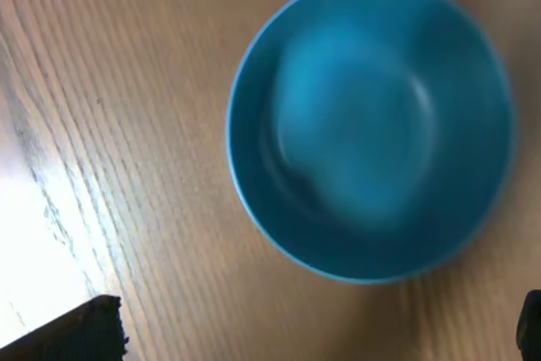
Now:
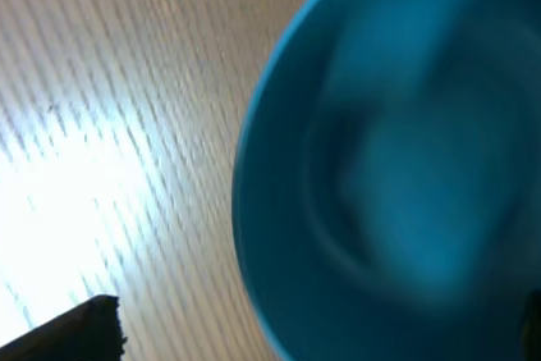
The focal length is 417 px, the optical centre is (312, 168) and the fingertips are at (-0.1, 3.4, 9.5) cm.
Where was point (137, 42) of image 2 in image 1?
[156, 61]
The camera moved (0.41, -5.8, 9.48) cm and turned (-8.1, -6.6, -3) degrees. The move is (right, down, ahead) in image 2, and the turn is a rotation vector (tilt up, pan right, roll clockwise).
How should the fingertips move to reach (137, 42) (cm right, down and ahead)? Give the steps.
In image 1: (156, 61)
Lens distortion: small
Corrected for the turn = (156, 61) rotated by (8.1, 6.6, 3) degrees = (210, -7)
Shift in x = 210 - 137 = 73 px
Pixels from centre = 210 - 312 = -102 px
Depth = (focal length * move right - pixels from centre * move ahead) / shift = (417 * 0.41 - (-102) * 9.48) / 73 = (170.97 - (-966.96)) / 73 = 1137.93 / 73 = 15.6 cm
Right of the camera = (x - centre x) * depth / focal length = (137 - 312) * 15.6 / 417 = -6.5 cm
Down from the camera = (y - centre y) * depth / focal length = (42 - 168) * 15.6 / 417 = -4.7 cm
Offset = (right, down, depth) - fingertips = (-6.5, -4.7, 15.6) - (-0.1, 3.4, 9.5) = (-6.4, -8.1, 6.1) cm
Between the fingers? no
